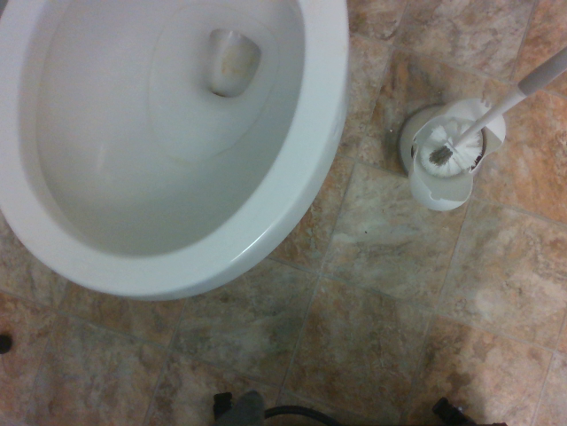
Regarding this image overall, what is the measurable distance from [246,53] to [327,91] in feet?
1.01

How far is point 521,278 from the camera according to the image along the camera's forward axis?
86.3 centimetres

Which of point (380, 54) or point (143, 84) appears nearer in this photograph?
point (143, 84)

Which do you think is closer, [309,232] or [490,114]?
[490,114]

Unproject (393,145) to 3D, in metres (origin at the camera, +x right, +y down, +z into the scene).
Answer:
(0.178, -0.103, 0.883)

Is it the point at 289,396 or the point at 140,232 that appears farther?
the point at 289,396

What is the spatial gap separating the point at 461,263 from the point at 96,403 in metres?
0.64

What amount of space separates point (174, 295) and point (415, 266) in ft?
1.54

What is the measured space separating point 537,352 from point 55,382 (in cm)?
78.3

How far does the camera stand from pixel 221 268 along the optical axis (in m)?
0.51

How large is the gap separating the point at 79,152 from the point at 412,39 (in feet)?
1.85

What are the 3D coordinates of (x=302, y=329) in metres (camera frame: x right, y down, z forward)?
(0.029, 0.197, 0.877)

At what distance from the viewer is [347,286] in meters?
0.88

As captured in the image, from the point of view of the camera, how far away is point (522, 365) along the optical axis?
85.8cm

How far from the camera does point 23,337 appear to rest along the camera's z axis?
2.960 ft

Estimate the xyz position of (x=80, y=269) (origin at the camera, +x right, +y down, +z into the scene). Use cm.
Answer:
(-20.2, 6.0, 53.4)

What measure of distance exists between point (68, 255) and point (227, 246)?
16.1 centimetres

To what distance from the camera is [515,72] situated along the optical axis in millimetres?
877

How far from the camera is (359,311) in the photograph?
2.868ft

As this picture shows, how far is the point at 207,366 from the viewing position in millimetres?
885

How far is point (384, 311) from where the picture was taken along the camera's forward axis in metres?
0.87
